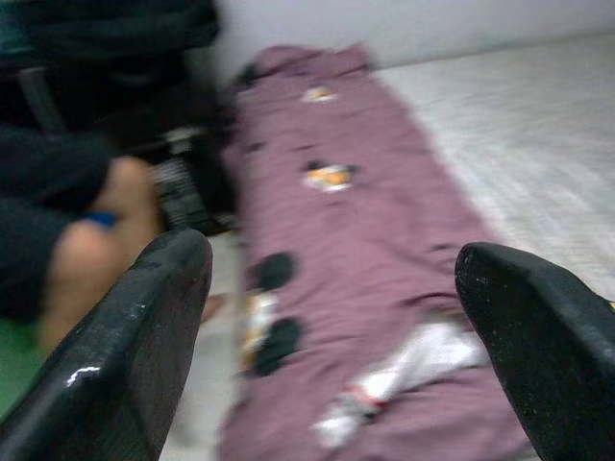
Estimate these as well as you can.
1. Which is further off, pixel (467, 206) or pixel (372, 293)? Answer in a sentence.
In terms of distance to the camera, between pixel (467, 206) and pixel (372, 293) the larger belongs to pixel (467, 206).
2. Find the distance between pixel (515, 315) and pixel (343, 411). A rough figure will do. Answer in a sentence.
The real-world distance between pixel (515, 315) and pixel (343, 411) is approximately 37 cm.
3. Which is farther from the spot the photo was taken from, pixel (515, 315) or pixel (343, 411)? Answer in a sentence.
Depth comparison of pixel (515, 315) and pixel (343, 411): the farther is pixel (343, 411).
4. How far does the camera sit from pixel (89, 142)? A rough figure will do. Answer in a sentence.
The estimated depth of pixel (89, 142) from the camera is 82 cm.
